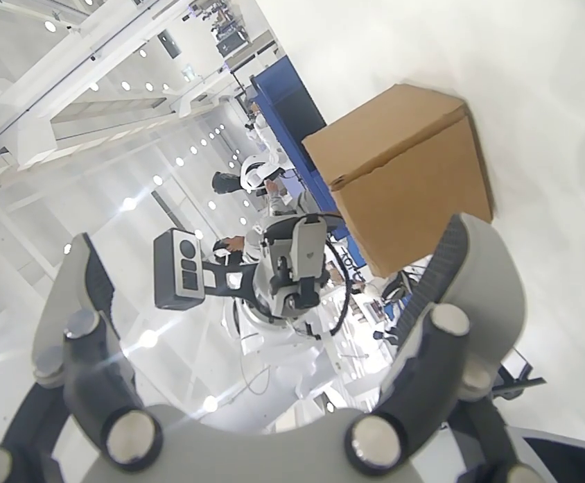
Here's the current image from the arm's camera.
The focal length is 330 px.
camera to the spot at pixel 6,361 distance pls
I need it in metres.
3.293 metres
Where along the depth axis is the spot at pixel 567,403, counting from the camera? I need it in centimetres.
29.8 centimetres
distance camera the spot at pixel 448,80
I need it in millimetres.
181 millimetres
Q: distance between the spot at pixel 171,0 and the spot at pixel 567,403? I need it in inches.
221.0 inches
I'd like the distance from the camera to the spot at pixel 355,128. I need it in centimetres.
21.7 centimetres
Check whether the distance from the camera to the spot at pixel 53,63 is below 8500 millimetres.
yes
